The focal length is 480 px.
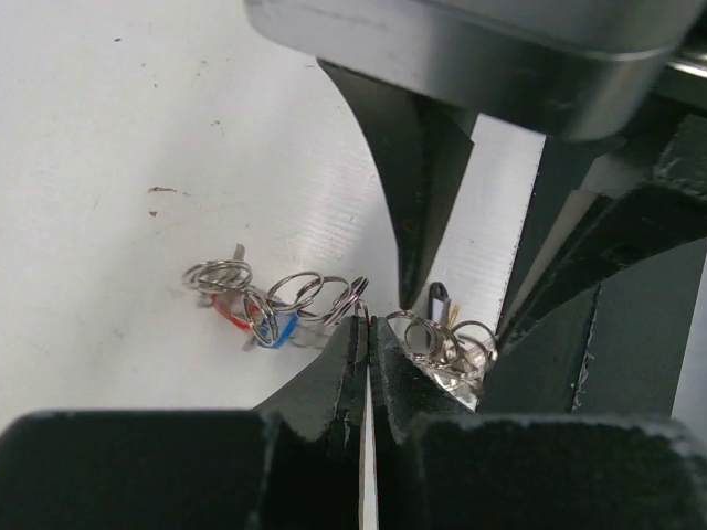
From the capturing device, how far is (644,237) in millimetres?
109

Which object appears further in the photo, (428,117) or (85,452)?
(428,117)

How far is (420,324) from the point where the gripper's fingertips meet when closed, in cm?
15.7

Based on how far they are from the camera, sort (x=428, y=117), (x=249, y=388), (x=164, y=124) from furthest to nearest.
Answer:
(x=164, y=124) → (x=249, y=388) → (x=428, y=117)

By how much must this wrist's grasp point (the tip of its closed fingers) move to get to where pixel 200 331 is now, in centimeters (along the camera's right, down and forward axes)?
(-10.0, 2.2, 15.3)

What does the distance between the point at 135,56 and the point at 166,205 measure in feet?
0.342

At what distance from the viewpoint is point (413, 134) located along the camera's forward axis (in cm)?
11.6

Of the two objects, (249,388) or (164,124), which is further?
(164,124)

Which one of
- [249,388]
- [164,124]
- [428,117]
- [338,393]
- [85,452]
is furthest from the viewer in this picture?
[164,124]

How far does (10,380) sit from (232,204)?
170mm

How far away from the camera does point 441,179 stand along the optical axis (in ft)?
0.472

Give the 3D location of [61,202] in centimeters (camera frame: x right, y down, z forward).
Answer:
(-18.5, -3.9, 31.0)

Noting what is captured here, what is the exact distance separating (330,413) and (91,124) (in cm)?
31.5

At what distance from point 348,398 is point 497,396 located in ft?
0.799

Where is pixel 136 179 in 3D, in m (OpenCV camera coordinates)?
(-0.139, -0.055, 0.313)

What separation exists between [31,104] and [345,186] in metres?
0.210

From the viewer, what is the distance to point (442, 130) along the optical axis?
12.6cm

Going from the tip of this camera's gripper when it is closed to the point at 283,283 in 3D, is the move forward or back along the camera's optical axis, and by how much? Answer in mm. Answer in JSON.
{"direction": "forward", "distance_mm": 157}

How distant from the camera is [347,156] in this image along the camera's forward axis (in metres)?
0.318

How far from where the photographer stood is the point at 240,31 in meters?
0.327

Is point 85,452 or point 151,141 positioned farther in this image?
point 151,141

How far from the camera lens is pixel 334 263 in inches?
12.17

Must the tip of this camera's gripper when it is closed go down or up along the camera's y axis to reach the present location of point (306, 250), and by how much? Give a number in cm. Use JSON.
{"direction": "up", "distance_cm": 2.9}

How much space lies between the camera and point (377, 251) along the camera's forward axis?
0.311 metres

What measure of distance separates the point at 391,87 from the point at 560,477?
9.1 centimetres

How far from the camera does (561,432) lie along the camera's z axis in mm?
32

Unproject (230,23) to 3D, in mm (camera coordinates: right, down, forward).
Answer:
(-83, -163, 328)
